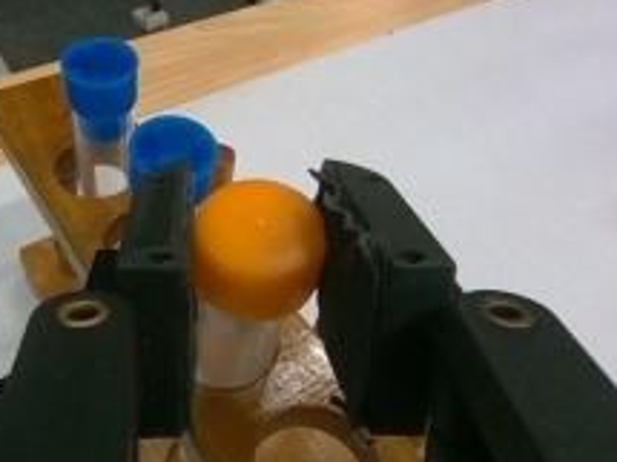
farther of the spot at (354,30) and the spot at (121,130) = the spot at (354,30)
the spot at (549,15) distance from lens = 0.43 m
the spot at (383,165) distance from lens = 0.31 m
